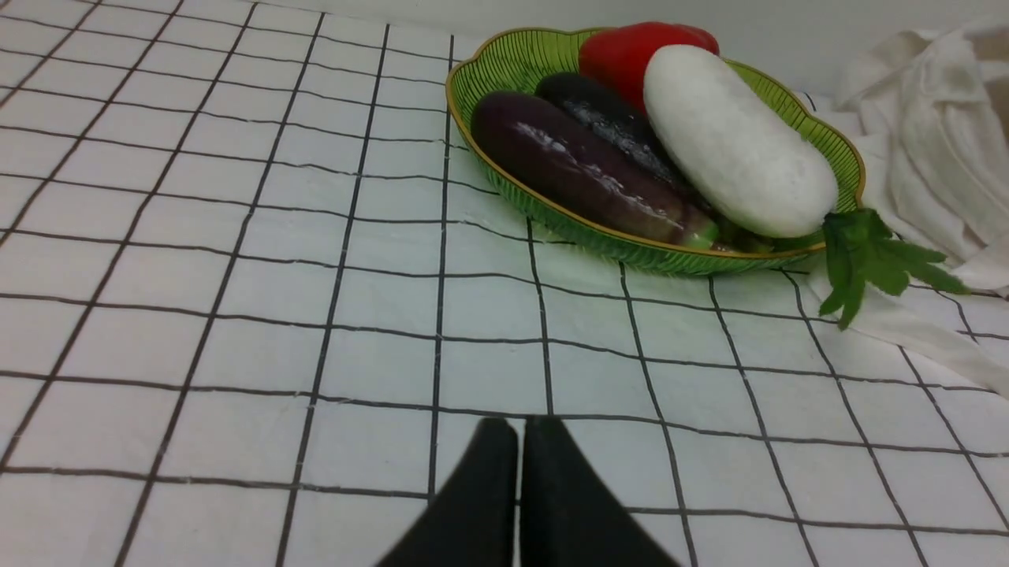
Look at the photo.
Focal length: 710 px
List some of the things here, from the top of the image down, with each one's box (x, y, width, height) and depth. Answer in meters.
- white cloth: [835, 20, 174, 377], 0.430 m
- red bell pepper: [579, 21, 141, 91], 0.436 m
- green basket: [446, 28, 419, 247], 0.470 m
- white eggplant: [644, 45, 194, 193], 0.341 m
- purple eggplant: [471, 91, 247, 158], 0.372 m
- green leaf: [838, 278, 28, 52], 0.341 m

